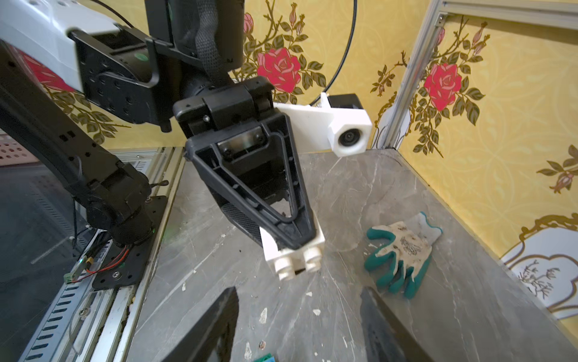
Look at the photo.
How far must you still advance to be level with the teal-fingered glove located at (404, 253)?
Around 10.3 inches
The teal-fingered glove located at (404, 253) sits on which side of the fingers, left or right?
Right
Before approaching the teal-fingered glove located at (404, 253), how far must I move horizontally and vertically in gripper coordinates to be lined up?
8.9 inches to the right, 9.0 inches down
